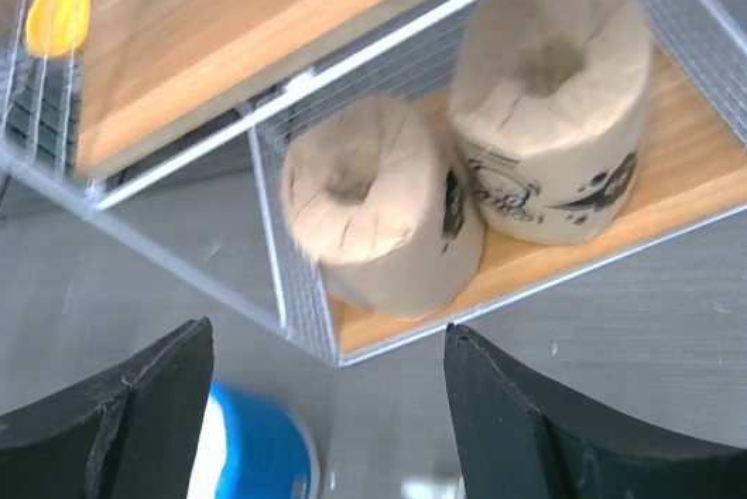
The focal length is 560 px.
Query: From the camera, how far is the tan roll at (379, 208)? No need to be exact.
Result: About 30 centimetres
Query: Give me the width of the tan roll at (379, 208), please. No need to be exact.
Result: About 10 centimetres
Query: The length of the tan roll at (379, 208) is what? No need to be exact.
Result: About 14 centimetres
